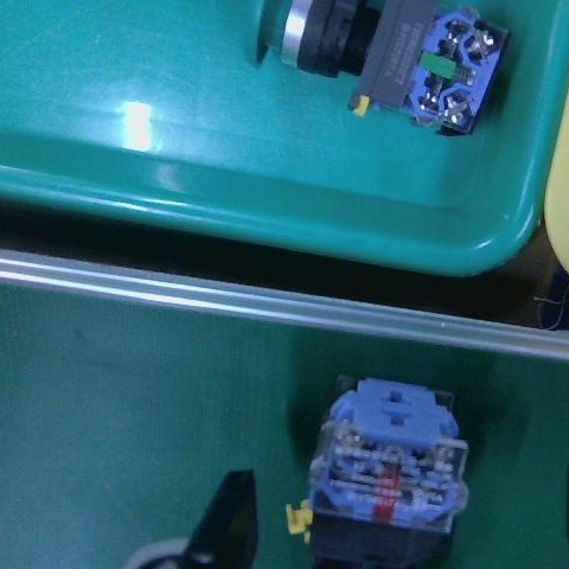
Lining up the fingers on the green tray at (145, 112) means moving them 0.094 metres to the left and 0.116 metres up.
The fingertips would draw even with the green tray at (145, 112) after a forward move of 0.055 metres.
